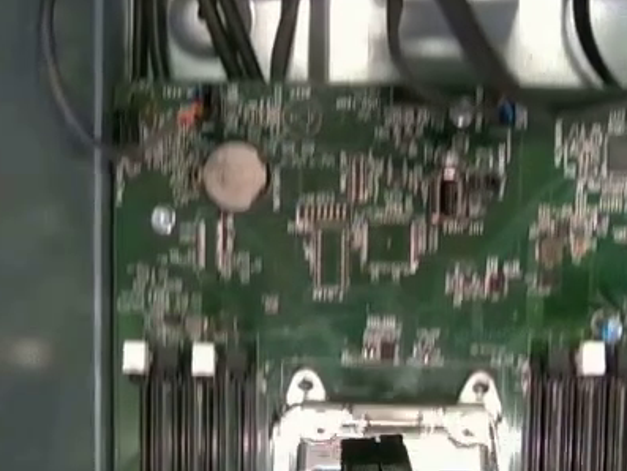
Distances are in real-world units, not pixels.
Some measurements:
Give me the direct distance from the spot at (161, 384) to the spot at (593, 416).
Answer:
Roughly 13.7 centimeters in a straight line.
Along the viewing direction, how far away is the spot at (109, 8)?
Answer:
Close to 19.8 centimeters.
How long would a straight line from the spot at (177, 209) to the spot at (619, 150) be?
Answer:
roughly 14.2 centimeters
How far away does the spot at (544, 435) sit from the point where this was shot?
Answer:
19.8 centimeters.
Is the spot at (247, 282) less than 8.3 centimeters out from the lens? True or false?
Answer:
False.
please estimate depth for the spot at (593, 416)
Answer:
It's roughly 19.6 centimeters from the lens.
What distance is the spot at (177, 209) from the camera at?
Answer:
The depth is 20.2 centimeters.
